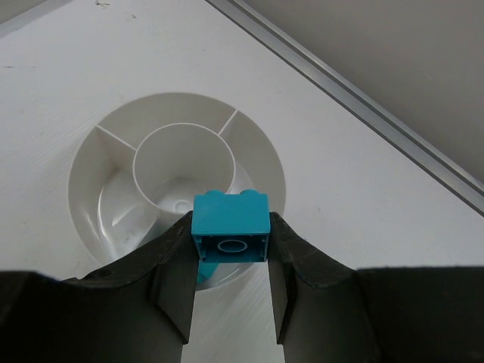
Tapping the round white dish at (113, 147) on its right edge sends it which way, toward the centre or away from the centre of the image? away from the centre
To tow the round white dish at (113, 147) closer to the centre of the photo, which side of it should the rope be tied to, left or right? right
